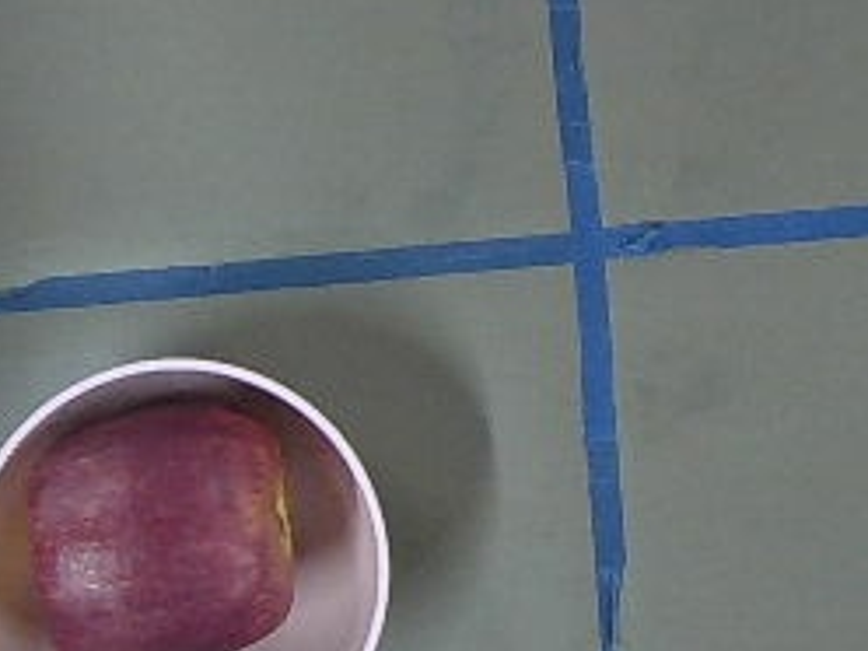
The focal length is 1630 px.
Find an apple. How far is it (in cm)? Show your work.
Position in the image: (155, 502)
Edge pixels: (32, 553), (289, 521)
Span in the image = √((289 − 32)² + (553 − 521)²) = 259 px
Physical span ≈ 7.2 cm
Depth = focal length × physical span / span in the image = 1630 × 7.2 / 259 = 45.3 cm
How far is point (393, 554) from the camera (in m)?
0.51
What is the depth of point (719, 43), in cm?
51.9
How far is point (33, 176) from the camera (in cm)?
51.4
